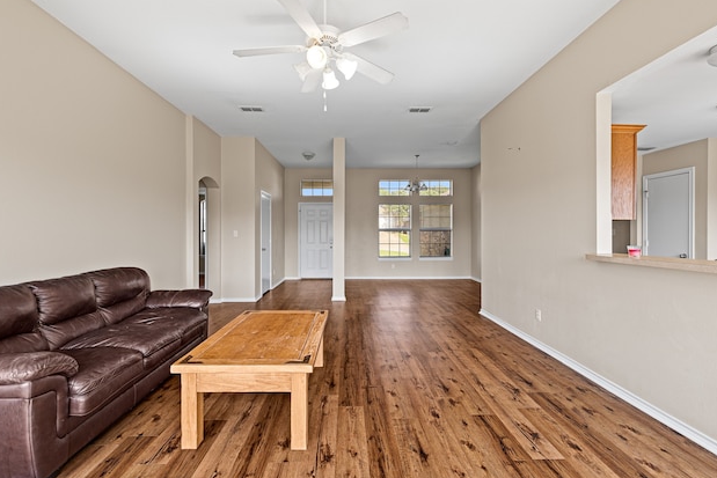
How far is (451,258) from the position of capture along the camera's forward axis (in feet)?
29.6

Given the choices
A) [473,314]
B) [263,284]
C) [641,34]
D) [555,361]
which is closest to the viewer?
[641,34]

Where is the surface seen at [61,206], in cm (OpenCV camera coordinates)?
(-243, -27, 273)

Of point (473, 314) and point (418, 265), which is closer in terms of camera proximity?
point (473, 314)

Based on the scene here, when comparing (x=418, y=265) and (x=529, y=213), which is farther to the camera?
(x=418, y=265)

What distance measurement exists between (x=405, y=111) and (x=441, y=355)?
3.21 meters

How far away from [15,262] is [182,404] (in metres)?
1.71

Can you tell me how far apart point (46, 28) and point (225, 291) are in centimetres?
420

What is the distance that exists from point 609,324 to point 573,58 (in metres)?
2.26

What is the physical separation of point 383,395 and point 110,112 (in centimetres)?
364

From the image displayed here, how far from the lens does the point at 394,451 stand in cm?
188

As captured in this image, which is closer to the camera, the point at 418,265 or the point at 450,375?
the point at 450,375

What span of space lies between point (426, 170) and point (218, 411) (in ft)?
25.8

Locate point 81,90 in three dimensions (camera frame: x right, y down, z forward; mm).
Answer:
(-2423, -1297, 2908)

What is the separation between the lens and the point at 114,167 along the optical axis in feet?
10.9

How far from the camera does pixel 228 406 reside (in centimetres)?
233

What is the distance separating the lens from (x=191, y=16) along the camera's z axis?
2.59m

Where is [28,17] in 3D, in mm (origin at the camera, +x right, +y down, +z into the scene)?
(-2397, -1605, 2404)

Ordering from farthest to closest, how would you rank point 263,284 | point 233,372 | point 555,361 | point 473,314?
1. point 263,284
2. point 473,314
3. point 555,361
4. point 233,372

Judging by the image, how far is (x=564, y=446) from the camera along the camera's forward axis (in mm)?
1927

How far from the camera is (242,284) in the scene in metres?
5.93

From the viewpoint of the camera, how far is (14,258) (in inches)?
92.0

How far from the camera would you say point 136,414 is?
2.23 m
